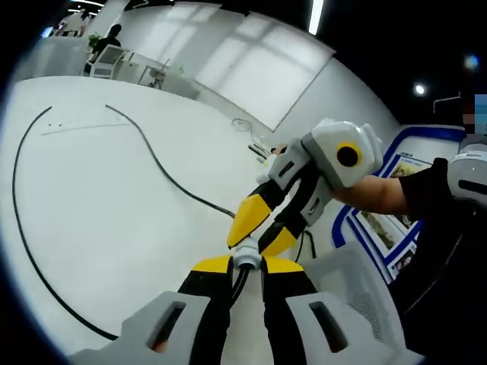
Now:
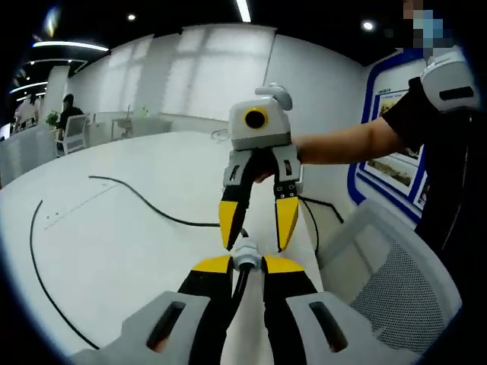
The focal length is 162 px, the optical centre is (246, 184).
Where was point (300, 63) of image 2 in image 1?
[342, 93]
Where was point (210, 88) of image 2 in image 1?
[250, 78]
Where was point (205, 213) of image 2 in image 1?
[205, 189]
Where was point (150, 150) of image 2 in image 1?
[172, 108]
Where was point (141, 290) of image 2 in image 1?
[115, 240]
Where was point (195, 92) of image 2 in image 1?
[234, 75]
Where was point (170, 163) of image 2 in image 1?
[187, 128]
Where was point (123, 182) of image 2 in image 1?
[137, 124]
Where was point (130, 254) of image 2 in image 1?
[118, 198]
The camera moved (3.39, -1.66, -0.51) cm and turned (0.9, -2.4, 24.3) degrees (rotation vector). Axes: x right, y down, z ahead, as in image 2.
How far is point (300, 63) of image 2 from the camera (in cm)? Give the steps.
In image 1: (342, 93)
Lens distortion: too large to triangulate
Estimated depth ≈ 177.9 cm
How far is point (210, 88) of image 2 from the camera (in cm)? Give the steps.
In image 1: (250, 78)
Lens distortion: too large to triangulate
Estimated depth ≈ 209.9 cm
